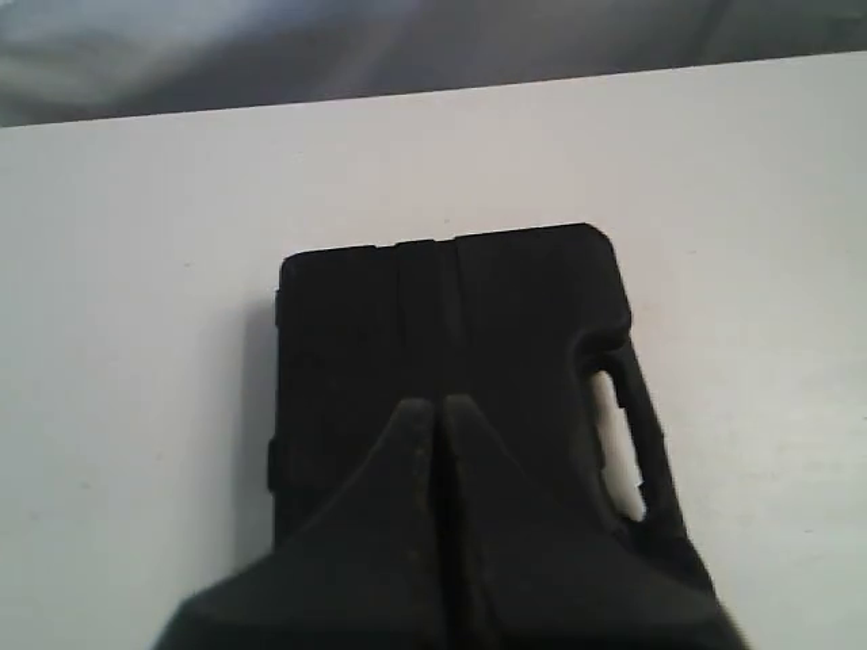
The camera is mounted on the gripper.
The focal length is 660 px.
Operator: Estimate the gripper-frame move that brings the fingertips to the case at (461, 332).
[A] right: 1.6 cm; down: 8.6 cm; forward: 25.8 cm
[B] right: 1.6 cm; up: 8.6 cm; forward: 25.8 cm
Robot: A
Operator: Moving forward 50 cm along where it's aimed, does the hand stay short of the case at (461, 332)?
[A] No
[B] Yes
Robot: A
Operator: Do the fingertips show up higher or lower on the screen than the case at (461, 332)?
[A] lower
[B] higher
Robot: A
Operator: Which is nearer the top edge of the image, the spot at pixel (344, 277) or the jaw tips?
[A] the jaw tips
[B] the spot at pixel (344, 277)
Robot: B
